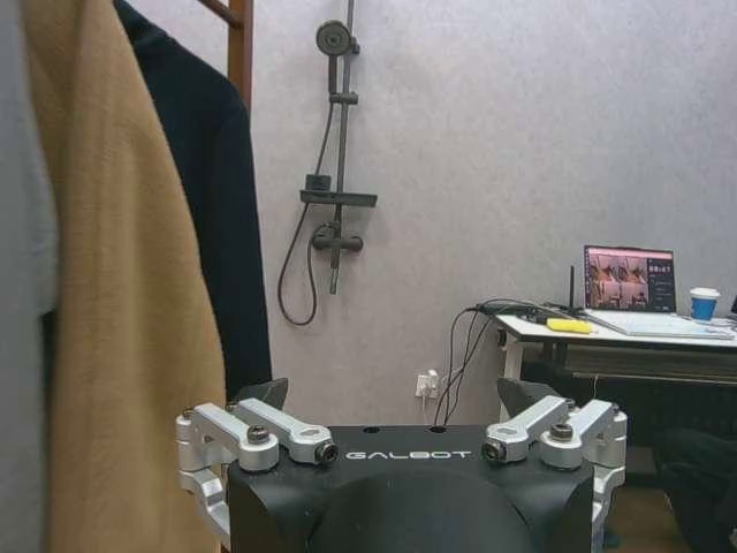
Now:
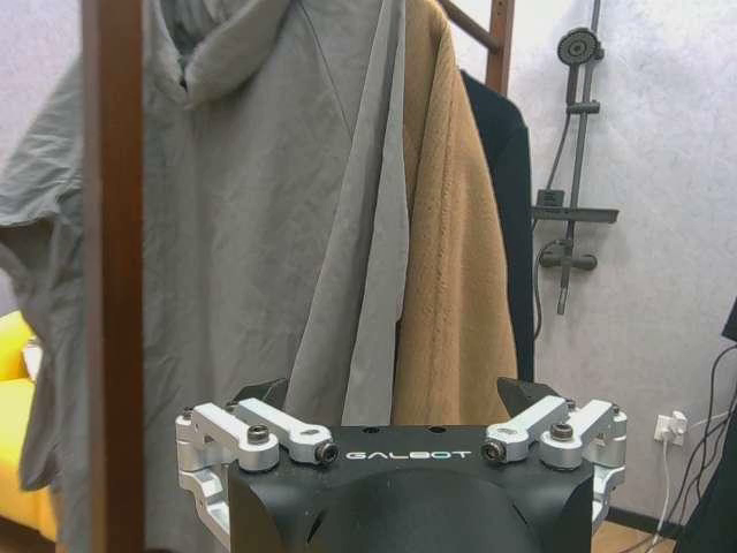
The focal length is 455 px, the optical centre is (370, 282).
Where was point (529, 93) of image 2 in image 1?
[295, 79]
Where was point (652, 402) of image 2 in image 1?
[413, 364]
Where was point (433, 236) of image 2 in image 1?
[88, 213]
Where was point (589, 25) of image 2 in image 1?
[344, 20]
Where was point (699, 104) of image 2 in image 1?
[435, 105]
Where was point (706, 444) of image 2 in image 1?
[449, 392]
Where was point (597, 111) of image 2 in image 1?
[355, 102]
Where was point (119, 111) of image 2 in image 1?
out of view
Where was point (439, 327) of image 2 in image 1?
[101, 315]
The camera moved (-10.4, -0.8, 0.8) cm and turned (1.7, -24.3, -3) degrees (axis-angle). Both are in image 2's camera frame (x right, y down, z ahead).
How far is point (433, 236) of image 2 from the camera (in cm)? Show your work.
Same point in image 1: (88, 213)
Lens distortion: small
With the camera's turn undone = (88, 213) rotated by (-1.7, 24.3, 3) degrees = (314, 228)
Shift in x = 314 - 433 = -119 px
Pixels from centre = 314 - 370 = -56 px
Depth = (focal length * move right - pixels from centre * move ahead) / shift = (455 * (-10.4) - (-56) * 0.8) / (-119) = (-4732 - (-44.8)) / (-119) = -4687.2 / (-119) = 39.4 cm
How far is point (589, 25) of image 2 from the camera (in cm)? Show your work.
Same point in image 1: (344, 20)
Lens distortion: small
With the camera's turn undone = (344, 20) rotated by (-1.7, 24.3, 3) degrees = (558, 23)
Shift in x = 558 - 589 = -31 px
Pixels from centre = 558 - 370 = 188 px
Depth = (focal length * move right - pixels from centre * move ahead) / shift = (455 * (-10.4) - 188 * 0.8) / (-31) = (-4732 - 150.4) / (-31) = -4882.4 / (-31) = 157.5 cm
